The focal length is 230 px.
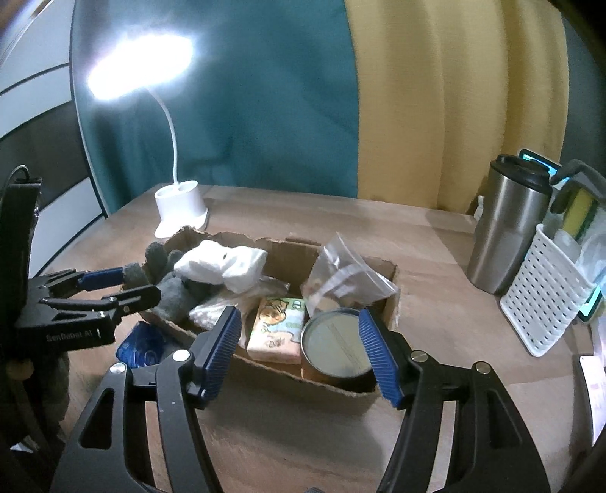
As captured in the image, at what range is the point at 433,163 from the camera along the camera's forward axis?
1.122 feet

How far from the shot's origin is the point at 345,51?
27.1 centimetres

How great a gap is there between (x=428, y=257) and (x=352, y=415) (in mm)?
237

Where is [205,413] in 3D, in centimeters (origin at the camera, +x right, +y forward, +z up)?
(-8.3, 15.4, -14.4)

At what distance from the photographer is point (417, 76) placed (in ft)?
0.821

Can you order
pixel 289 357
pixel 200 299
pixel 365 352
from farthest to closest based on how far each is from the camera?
pixel 200 299
pixel 289 357
pixel 365 352

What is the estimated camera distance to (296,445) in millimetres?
134

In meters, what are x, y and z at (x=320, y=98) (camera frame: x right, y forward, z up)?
(0.036, 0.344, 0.261)

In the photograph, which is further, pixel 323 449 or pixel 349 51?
pixel 349 51

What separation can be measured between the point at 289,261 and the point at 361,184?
10.72 inches

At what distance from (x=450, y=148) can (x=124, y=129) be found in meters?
0.817

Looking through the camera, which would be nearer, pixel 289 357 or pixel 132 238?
pixel 289 357

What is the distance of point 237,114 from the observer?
40.8 centimetres

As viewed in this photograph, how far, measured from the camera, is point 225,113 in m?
0.414

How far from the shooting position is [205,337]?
8.7cm

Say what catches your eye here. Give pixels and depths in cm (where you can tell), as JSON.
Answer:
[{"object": "clear snack bag", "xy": [341, 281]}, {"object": "steel tumbler", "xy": [506, 228]}, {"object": "blue tissue pack", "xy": [139, 346], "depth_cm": 18.5}, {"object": "white perforated basket", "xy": [545, 300]}, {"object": "red can", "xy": [335, 349], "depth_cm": 13.9}, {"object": "torn cardboard box", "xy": [264, 370], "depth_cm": 13.1}]

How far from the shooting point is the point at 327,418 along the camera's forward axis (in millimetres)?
151

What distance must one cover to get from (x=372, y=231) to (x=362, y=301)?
0.214 m
